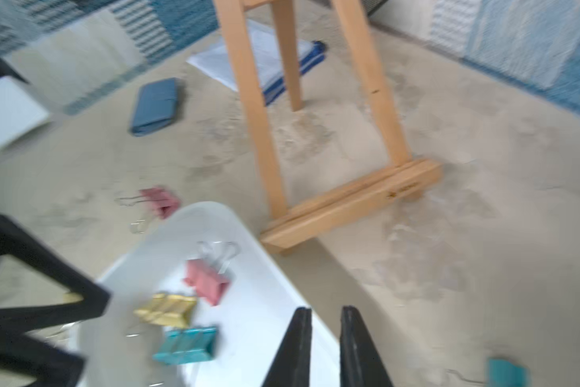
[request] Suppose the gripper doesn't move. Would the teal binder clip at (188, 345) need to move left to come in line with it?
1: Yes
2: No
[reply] 2
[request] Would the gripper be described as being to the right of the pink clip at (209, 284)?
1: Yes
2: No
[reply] 1
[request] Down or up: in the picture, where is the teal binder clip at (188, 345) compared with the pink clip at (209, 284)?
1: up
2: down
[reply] 2
